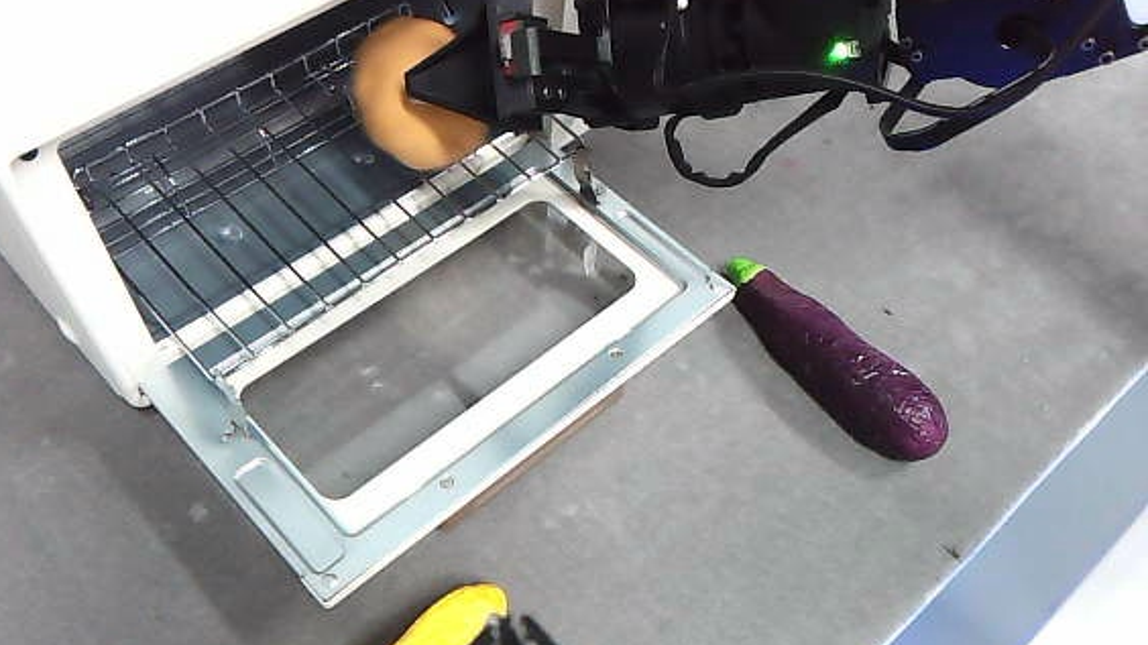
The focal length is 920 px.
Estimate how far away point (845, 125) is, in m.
0.656
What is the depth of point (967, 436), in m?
0.534
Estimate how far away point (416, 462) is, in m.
0.462
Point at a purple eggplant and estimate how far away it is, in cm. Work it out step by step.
Location: (866, 389)
Edge pixels: (807, 392), (852, 332)
Apparent size = sqrt((852 - 807)**2 + (392 - 332)**2) = 75 px
True size ~ 4.1 cm
Depth = focal length * true size / apparent size = 920 * 4.1 / 75 = 50.3 cm
